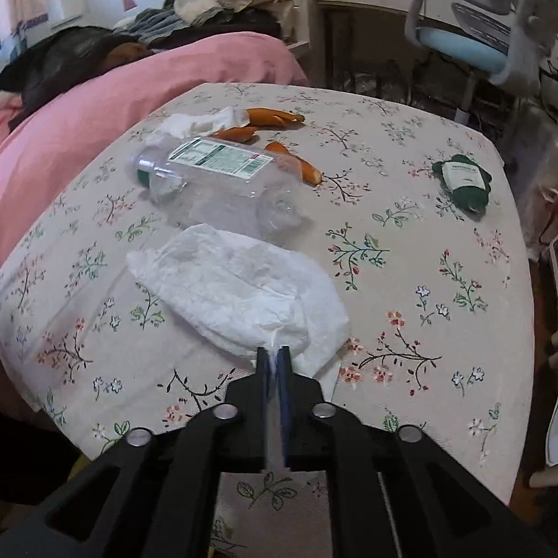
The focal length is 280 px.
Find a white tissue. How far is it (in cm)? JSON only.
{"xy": [243, 290], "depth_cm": 15.0}
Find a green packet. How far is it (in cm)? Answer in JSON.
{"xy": [463, 183], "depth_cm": 18.5}
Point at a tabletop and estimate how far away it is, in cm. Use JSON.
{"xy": [429, 263], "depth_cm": 17.2}
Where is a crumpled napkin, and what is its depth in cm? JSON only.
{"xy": [198, 122], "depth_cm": 25.6}
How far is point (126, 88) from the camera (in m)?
0.359
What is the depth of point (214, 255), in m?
0.158
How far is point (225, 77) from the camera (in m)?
0.451
